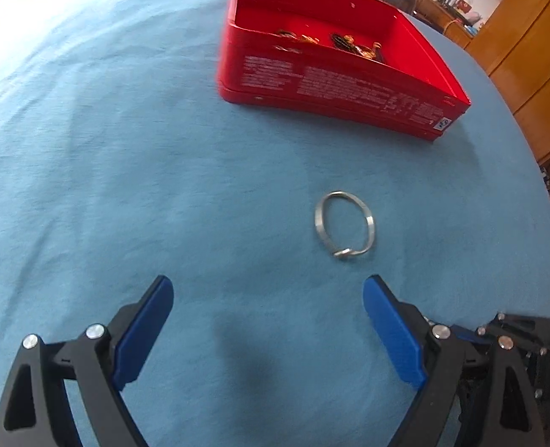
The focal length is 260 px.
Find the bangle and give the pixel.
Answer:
(345, 224)

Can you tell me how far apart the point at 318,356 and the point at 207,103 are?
0.204 m

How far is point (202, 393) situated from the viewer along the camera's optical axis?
0.123 m

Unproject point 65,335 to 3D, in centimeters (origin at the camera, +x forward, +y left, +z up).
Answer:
(11.0, 12.7, -7.1)

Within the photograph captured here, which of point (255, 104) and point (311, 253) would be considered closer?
point (311, 253)

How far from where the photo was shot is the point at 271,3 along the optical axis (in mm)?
274

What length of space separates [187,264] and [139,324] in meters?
0.067

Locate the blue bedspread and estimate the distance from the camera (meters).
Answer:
(97,143), 0.155 meters

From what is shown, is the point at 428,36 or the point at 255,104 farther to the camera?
the point at 428,36

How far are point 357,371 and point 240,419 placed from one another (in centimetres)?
8.3

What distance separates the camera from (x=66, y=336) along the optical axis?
110 mm

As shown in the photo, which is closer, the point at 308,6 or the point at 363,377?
the point at 363,377

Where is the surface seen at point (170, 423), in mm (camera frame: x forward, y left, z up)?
(110, 60, -119)

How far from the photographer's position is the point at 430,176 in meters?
0.231

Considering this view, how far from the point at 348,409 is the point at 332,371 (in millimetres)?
34

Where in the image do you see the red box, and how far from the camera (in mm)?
[334, 80], 180 mm

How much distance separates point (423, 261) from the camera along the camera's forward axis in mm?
192

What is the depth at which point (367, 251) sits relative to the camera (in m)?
0.182

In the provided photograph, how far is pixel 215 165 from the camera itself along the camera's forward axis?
0.174m

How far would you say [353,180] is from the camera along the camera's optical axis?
0.200m
